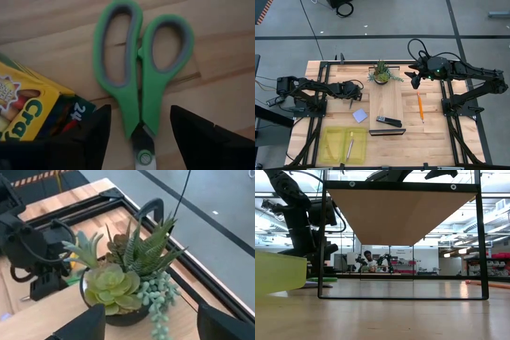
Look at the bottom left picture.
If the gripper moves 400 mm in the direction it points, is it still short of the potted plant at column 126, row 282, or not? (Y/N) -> N
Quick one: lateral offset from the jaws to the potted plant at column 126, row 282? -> left by 0.6 in
